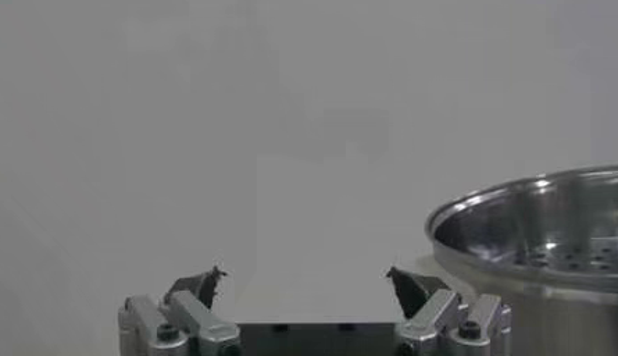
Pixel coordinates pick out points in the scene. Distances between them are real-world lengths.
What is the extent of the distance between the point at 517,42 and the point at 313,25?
277mm

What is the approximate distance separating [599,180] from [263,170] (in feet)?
1.260

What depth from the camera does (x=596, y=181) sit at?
46.0 centimetres

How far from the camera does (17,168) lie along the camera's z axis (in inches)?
22.89

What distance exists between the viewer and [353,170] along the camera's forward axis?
0.640 metres

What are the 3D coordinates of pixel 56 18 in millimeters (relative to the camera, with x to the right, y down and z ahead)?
(-326, -205, 564)

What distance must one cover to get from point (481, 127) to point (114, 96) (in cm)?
50.0

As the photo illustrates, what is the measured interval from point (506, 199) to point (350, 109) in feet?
0.792

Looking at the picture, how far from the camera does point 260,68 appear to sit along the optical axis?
1.985 ft

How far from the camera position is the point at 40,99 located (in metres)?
0.574

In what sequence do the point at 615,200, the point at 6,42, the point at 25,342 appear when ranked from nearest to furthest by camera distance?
the point at 615,200 < the point at 6,42 < the point at 25,342

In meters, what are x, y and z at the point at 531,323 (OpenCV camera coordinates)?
(0.136, 0.089, 0.288)

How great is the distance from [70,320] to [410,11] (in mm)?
631

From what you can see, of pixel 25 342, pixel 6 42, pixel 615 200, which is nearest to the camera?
pixel 615 200

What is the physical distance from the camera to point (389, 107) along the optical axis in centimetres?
63.2

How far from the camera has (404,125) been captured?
638 mm

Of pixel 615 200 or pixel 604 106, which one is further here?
pixel 604 106

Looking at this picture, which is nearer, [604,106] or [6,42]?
[6,42]

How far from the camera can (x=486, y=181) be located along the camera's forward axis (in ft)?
2.166

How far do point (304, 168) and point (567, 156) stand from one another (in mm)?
366

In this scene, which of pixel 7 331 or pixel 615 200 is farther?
pixel 7 331

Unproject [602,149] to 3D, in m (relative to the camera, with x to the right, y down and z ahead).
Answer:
(0.404, -0.039, 0.652)

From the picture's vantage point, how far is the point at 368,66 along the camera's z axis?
620 mm
